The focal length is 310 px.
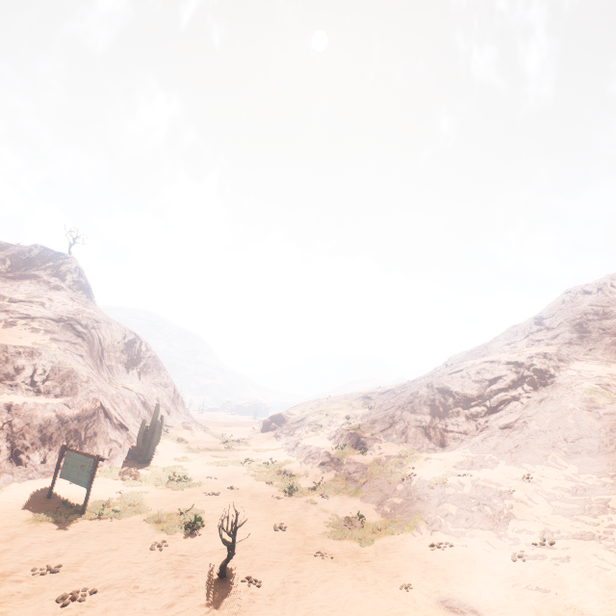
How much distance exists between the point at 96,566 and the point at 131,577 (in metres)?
1.32

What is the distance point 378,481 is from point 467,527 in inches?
263

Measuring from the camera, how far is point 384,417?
2869 centimetres

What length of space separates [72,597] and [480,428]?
22485 millimetres

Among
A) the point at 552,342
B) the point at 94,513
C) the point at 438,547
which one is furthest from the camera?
the point at 552,342

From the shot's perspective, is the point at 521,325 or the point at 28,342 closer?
the point at 28,342

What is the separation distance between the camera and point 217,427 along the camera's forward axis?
50.7 metres

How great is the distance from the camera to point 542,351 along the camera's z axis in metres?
24.4

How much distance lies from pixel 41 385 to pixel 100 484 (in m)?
8.14

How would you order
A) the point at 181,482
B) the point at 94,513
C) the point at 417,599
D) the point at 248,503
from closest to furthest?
the point at 417,599, the point at 94,513, the point at 248,503, the point at 181,482

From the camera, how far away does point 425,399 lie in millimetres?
27234

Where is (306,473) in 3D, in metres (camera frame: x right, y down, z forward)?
(-0.10, 11.94, 22.28)

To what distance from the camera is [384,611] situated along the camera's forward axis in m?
7.84

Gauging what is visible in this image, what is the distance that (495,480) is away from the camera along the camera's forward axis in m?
13.9

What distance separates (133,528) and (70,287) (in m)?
36.5

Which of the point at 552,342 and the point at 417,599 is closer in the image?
the point at 417,599

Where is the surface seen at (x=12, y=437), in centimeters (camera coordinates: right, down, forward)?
(-1519, 667, 1586)

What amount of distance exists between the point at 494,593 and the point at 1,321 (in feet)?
110

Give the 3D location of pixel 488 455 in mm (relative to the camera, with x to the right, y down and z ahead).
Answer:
(10080, 8252, 17203)

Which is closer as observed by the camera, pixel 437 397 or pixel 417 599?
pixel 417 599

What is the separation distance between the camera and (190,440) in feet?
109

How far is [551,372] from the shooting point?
70.5 feet

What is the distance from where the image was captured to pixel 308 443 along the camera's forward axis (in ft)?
96.1
